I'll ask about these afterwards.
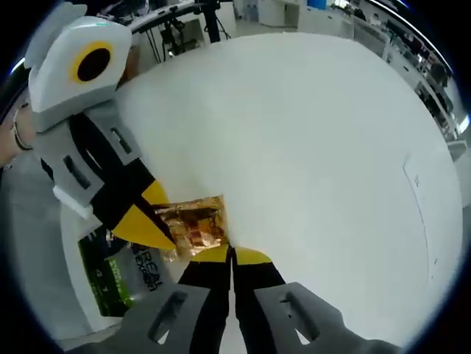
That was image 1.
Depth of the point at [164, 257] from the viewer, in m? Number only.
0.118
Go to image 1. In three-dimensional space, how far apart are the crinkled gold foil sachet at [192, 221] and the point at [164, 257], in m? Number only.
0.056
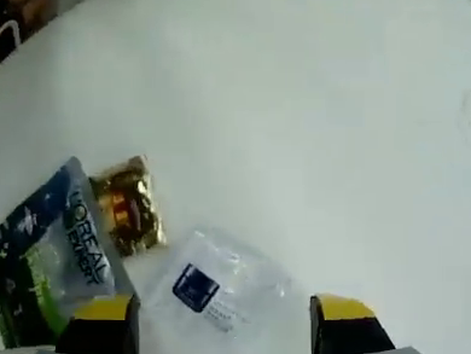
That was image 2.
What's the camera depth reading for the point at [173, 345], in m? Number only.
0.122
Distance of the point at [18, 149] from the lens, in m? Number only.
0.183
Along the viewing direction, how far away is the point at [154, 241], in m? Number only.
0.145
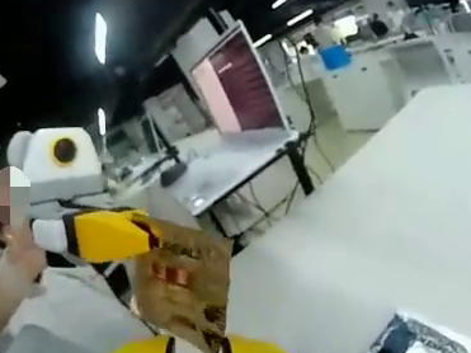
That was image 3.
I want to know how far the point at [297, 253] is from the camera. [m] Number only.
0.409
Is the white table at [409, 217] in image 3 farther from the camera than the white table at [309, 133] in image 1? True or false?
True
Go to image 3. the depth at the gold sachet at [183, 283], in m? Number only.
0.118
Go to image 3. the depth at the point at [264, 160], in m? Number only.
0.492
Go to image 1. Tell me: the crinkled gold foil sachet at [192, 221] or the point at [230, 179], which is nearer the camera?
crinkled gold foil sachet at [192, 221]
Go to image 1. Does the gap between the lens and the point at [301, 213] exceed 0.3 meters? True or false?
False
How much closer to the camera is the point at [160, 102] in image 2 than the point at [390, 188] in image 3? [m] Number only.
0.248
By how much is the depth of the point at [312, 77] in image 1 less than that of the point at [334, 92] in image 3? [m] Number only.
2.565
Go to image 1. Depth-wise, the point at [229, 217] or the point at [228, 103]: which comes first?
point at [229, 217]
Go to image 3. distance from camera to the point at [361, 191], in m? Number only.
0.477
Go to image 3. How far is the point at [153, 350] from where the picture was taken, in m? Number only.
0.079
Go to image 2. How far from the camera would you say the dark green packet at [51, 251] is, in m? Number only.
0.142
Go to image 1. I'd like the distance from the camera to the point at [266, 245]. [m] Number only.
0.120
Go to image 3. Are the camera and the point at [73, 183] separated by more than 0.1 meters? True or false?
True
